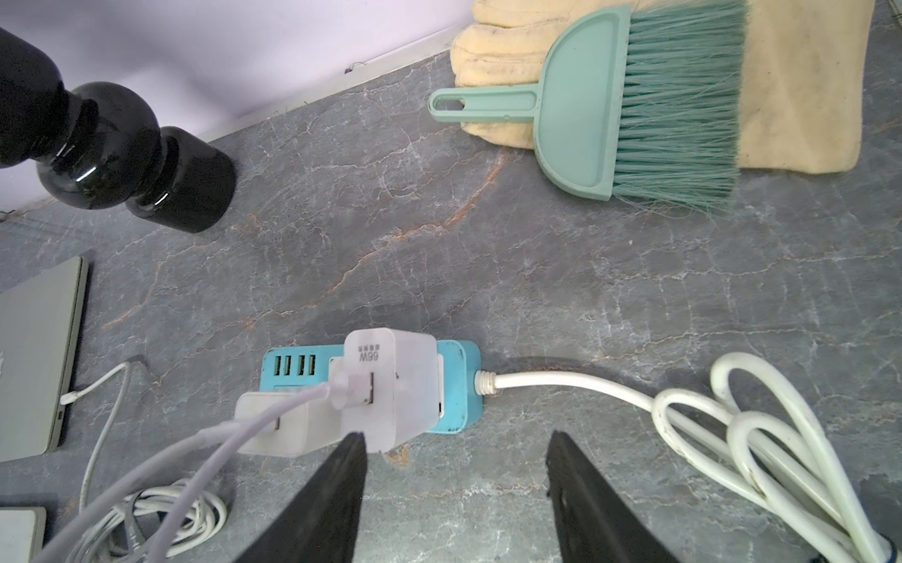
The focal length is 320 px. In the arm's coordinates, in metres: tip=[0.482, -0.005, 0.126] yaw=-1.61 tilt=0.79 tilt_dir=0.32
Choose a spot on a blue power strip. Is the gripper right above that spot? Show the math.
Blue power strip: pixel (296, 366)
Going straight down, the gripper lands at: (513, 412)
Offset right in the image ≈ -0.145 m
Offset up in the image ≈ 0.025 m
Image right, in the arm's axes = (cos(yaw), sin(yaw)) = (cos(-1.61), sin(-1.61)) = (-0.039, -0.999)
Image up, in the arm's axes = (-sin(yaw), cos(yaw)) = (0.999, -0.039)
Move = offset right * image right + offset up * image up = -0.145 * (-0.039, -0.999) + 0.025 * (0.999, -0.039) = (0.031, 0.144) m
Target = tip + move = (0.482, -0.005) + (0.031, 0.144) = (0.513, 0.139) m
Length of the move = sqrt(0.031^2 + 0.144^2) = 0.147 m
Lined up (within 0.02 m)? 0.147 >= 0.02, so no
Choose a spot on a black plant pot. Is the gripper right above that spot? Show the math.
Black plant pot: pixel (101, 149)
Going straight down, the gripper lands at: (513, 412)
Offset right in the image ≈ -0.296 m
Offset up in the image ≈ 0.178 m
Image right, in the arm's axes = (cos(yaw), sin(yaw)) = (cos(-1.61), sin(-1.61)) = (-0.039, -0.999)
Image up, in the arm's axes = (-sin(yaw), cos(yaw)) = (0.999, -0.039)
Move = offset right * image right + offset up * image up = -0.296 * (-0.039, -0.999) + 0.178 * (0.999, -0.039) = (0.189, 0.289) m
Target = tip + move = (0.482, -0.005) + (0.189, 0.289) = (0.671, 0.284) m
Length of the move = sqrt(0.189^2 + 0.289^2) = 0.345 m
Lined up (within 0.02 m)? 0.345 >= 0.02, so no
